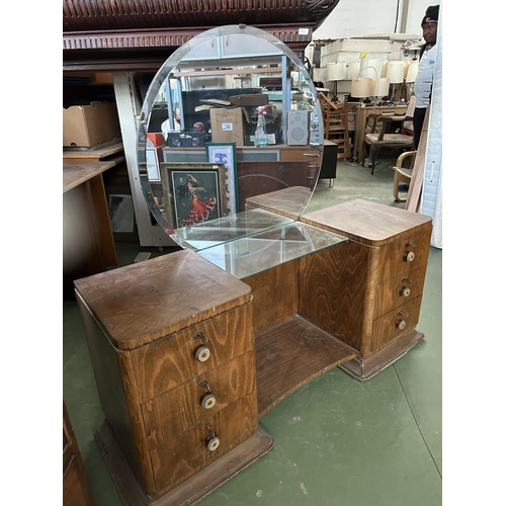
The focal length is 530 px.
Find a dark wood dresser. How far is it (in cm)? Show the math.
Location: (242, 340)
Opposite edges: (96, 434), (430, 222)
Apparent span = sqrt((430 - 96)**2 + (434 - 222)**2) = 396 px
Actual span ~ 131.2 cm
Distance from the camera = focal length * actual span / apparent span = 530 * 131.2 / 396 = 175.6 cm
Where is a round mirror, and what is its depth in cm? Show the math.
Location: (229, 137)
Opposite edges: (198, 248), (257, 29)
Apparent span = sqrt((257 - 198)**2 + (248 - 29)**2) = 227 px
Actual span ~ 82.1 cm
Distance from the camera = focal length * actual span / apparent span = 530 * 82.1 / 227 = 191.7 cm
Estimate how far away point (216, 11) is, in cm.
191.6
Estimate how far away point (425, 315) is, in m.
2.62
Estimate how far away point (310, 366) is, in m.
2.11
